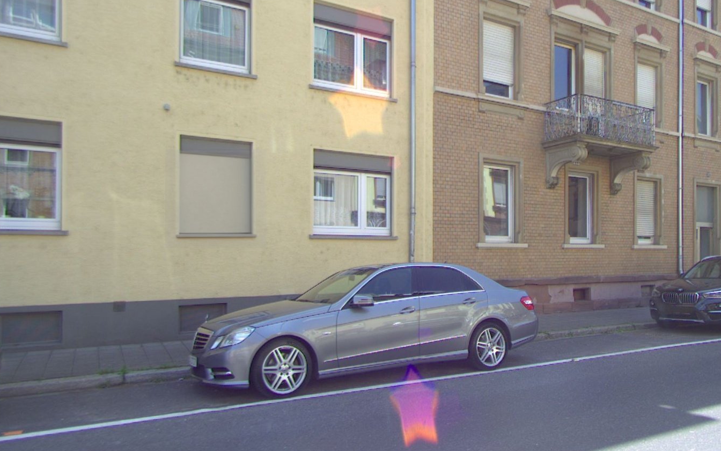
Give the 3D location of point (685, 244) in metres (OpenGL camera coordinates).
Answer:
(9.90, -0.55, -15.26)

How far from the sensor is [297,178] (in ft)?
33.4

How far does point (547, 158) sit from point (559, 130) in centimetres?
85

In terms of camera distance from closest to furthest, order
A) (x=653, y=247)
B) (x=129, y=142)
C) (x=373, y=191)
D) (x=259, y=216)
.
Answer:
(x=129, y=142) → (x=259, y=216) → (x=373, y=191) → (x=653, y=247)

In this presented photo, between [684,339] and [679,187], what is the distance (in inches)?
317

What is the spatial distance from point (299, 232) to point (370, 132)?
2482 millimetres

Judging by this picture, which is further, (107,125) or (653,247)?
(653,247)

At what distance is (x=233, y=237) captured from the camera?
9639 millimetres

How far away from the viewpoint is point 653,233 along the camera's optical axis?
1486 cm

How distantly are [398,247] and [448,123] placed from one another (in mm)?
2921

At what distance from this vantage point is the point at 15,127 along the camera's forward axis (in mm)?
8400

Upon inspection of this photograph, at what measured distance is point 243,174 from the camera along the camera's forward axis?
990 cm

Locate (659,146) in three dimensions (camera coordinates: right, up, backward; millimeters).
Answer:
(8902, 2274, -15048)

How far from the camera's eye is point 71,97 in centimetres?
861

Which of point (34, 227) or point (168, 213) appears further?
point (168, 213)

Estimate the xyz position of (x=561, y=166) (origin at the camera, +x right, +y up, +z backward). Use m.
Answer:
(5.14, 1.46, -13.11)

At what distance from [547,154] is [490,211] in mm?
2391

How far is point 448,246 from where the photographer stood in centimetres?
1160

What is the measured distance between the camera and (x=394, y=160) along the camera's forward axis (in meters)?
11.1

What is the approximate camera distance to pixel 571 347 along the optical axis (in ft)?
27.7

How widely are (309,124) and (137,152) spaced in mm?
3022

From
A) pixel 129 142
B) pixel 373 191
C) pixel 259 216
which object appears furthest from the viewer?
pixel 373 191

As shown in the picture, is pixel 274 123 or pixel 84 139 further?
pixel 274 123
